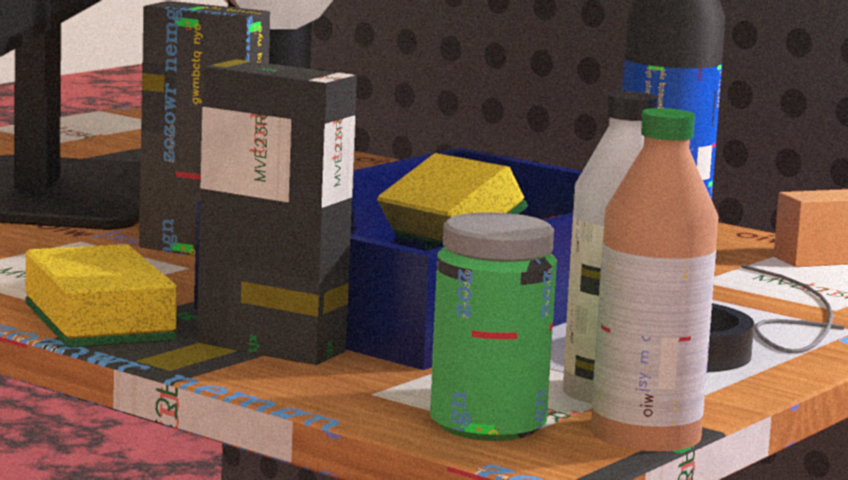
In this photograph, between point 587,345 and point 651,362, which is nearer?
point 651,362

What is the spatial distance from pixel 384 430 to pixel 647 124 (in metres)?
0.234

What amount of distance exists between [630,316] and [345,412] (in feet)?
0.605

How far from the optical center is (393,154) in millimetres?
2322

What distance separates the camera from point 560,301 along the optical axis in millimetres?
1564

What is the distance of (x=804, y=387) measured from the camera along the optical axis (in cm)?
145.1

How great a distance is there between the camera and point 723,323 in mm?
1534

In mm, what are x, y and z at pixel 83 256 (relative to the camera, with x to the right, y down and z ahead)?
(-230, 11, 1539)

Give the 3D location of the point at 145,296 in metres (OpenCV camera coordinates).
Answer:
(-0.180, 0.037, 1.473)

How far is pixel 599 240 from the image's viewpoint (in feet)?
4.501

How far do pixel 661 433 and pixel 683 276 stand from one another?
94 mm

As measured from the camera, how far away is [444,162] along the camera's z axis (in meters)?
1.642

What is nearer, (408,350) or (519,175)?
(408,350)

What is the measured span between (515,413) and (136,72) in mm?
6438

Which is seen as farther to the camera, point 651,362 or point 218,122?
point 218,122

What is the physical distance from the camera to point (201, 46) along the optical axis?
5.492 feet

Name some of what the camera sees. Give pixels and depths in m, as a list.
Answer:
- bottle (655, 295): 1.292 m

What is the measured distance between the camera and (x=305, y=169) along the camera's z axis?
142.3 centimetres
